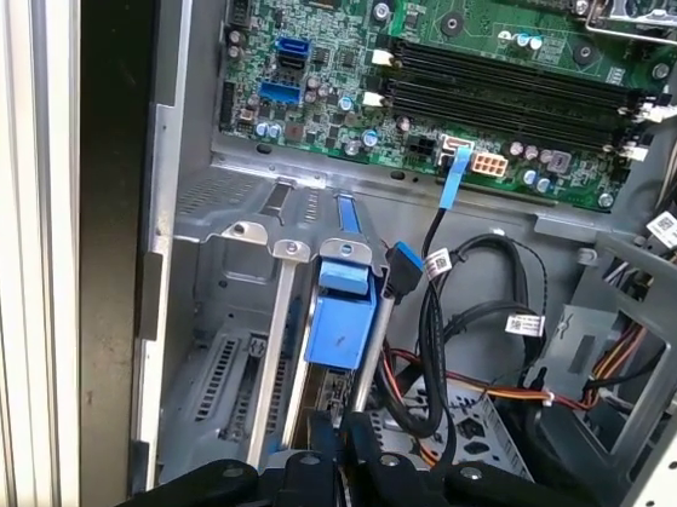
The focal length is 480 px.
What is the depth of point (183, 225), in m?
0.170
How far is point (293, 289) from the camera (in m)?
0.190
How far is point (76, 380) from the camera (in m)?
0.169
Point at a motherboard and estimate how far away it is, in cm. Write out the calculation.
Position in the image: (389, 84)
Opposite edges: (225, 49), (645, 113)
Span in pixels = √((645 − 225)² + (113 − 49)²) = 425 px
True span ≈ 23.6 cm
Depth = focal length × true span / span in pixels = 480 × 23.6 / 425 = 26.7 cm
